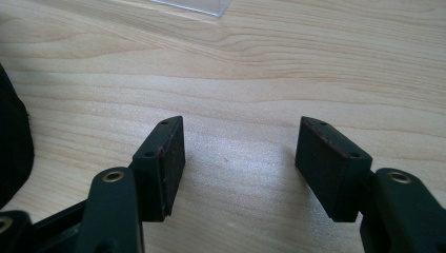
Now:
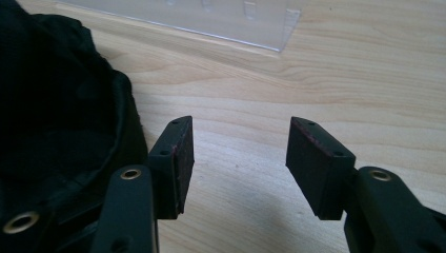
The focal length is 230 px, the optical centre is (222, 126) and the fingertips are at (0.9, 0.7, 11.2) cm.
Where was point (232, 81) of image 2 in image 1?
[158, 53]
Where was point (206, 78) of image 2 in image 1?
[125, 50]
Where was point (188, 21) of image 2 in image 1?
out of view
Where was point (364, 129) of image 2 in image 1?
[314, 108]
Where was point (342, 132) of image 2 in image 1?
[288, 112]
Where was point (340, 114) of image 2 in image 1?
[287, 91]
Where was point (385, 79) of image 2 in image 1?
[338, 49]
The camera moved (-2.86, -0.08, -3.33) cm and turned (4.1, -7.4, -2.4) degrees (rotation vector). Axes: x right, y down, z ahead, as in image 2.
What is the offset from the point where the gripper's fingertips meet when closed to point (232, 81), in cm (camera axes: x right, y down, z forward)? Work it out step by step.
Same point in image 1: (158, 53)
Lens distortion: small
With the camera's turn undone = (158, 53) rotated by (-4.1, 7.4, 2.4) degrees = (193, 71)
Shift in x = 193 - 232 = -39 px
Pixels from centre = 193 - 222 = -29 px
Depth = (focal length * move right - pixels from centre * move ahead) / shift = (230 * (-2.86) - (-29) * (-3.33)) / (-39) = (-657.8 - 96.57) / (-39) = -754.37 / (-39) = 19.3 cm
Right of the camera = (x - centre x) * depth / focal length = (232 - 222) * 19.3 / 230 = 0.8 cm
Down from the camera = (y - centre y) * depth / focal length = (81 - 126) * 19.3 / 230 = -3.8 cm
From the fingertips = (right, down, depth) - fingertips = (0.8, -3.8, 19.3) - (0.9, 0.7, 11.2) = (-0.1, -4.5, 8.1) cm
Between the fingers? no
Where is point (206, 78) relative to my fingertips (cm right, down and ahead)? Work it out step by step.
Same point in image 1: (125, 50)
Lens distortion: small
With the camera's turn undone = (125, 50) rotated by (-4.1, 7.4, 2.4) degrees = (163, 68)
Shift in x = 163 - 206 = -43 px
Pixels from centre = 163 - 222 = -59 px
Depth = (focal length * move right - pixels from centre * move ahead) / shift = (230 * (-2.86) - (-59) * (-3.33)) / (-43) = (-657.8 - 196.47) / (-43) = -854.27 / (-43) = 19.9 cm
Right of the camera = (x - centre x) * depth / focal length = (206 - 222) * 19.9 / 230 = -1.4 cm
Down from the camera = (y - centre y) * depth / focal length = (78 - 126) * 19.9 / 230 = -4.2 cm
From the fingertips = (right, down, depth) - fingertips = (-1.4, -4.2, 19.9) - (0.9, 0.7, 11.2) = (-2.3, -4.9, 8.7) cm
Between the fingers? no
